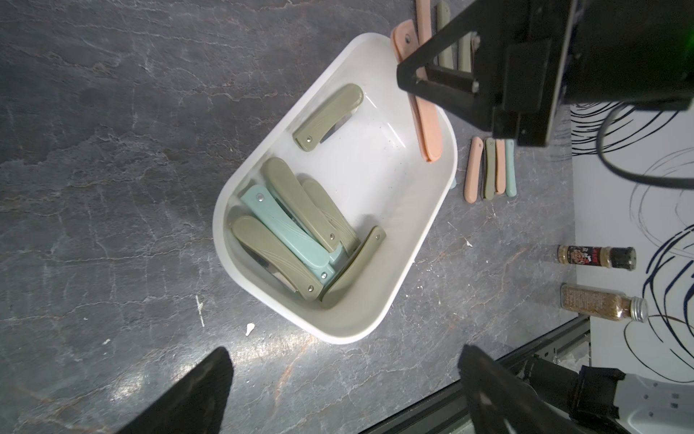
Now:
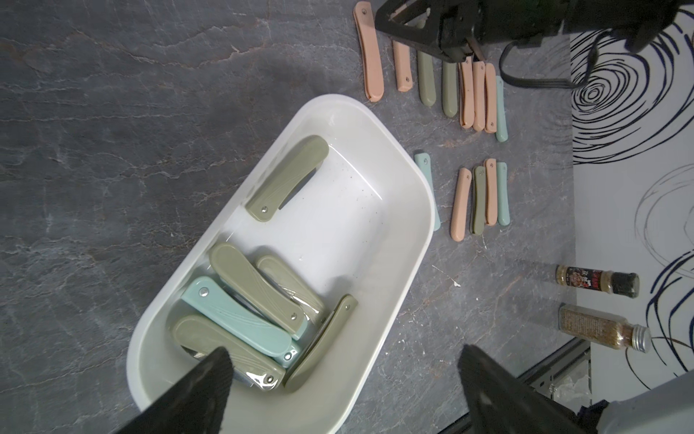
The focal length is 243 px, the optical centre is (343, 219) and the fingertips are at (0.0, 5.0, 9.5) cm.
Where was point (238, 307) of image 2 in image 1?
[287, 217]
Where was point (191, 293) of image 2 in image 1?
[250, 196]
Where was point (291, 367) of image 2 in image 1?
[327, 285]
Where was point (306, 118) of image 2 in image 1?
[346, 62]
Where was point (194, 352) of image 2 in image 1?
[250, 249]
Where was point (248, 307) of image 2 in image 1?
[295, 219]
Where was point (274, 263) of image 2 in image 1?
[316, 187]
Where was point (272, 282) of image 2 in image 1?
[315, 203]
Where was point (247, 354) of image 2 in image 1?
[292, 261]
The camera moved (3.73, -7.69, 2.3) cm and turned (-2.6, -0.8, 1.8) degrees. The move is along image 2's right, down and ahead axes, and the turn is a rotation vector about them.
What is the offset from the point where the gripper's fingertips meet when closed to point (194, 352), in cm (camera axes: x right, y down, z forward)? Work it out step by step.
In image 1: (250, 249)
Lens distortion: small
Without the rotation = (250, 249) rotated by (2.6, 0.8, -1.8) degrees = (255, 241)
Shift in y = 241 − 352 = -111 px
Pixels from centre = 241 − 219 = 22 px
Depth = (focal length × move down − pixels from centre × move ahead) ÷ shift = (243 × (-7.69) − 22 × 2.3) ÷ (-111) = (-1868.67 − 50.6) ÷ (-111) = -1919.27 ÷ (-111) = 17.3 cm
Right of the camera ≈ -10.6 cm
Down from the camera ≈ 8.9 cm
From the fingertips = (right, down, depth) − fingertips = (-10.6, 8.9, 17.3) − (0.0, 5.0, 9.5) = (-10.6, 3.9, 7.8) cm
If I closed now, would that point be between the fingertips? no
